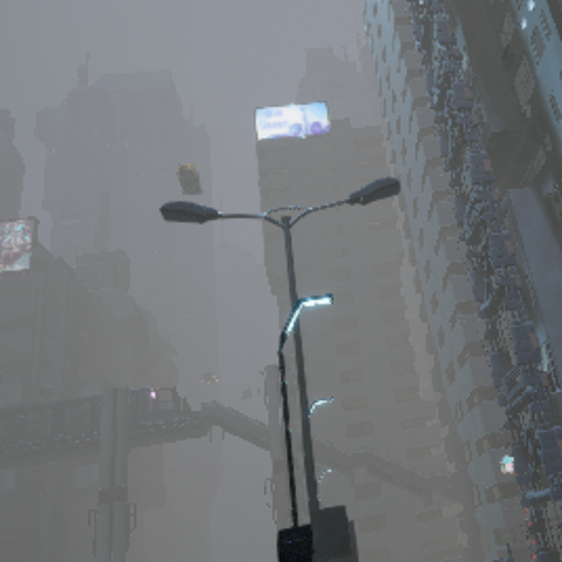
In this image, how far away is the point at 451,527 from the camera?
231 ft

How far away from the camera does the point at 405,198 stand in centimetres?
6407

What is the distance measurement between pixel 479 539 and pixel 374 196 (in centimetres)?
3756

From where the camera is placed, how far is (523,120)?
2849cm

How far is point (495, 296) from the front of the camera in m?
28.5

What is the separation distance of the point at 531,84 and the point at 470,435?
98.1ft

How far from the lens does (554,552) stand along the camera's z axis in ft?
89.4

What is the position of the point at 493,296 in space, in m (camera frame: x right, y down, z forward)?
(9.41, 0.62, 28.54)

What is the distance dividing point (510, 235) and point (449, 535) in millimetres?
50424

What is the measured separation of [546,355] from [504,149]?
1005cm

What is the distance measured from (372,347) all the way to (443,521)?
63.5 ft

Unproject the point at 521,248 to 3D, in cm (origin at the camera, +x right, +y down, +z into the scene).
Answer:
(1023, -140, 2715)

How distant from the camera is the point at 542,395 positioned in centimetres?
2513

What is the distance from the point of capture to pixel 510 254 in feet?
88.7

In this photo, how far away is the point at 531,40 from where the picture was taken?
26127mm

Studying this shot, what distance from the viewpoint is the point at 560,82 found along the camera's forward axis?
23.7m

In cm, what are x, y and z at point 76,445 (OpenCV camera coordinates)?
(-1677, 1347, 6574)
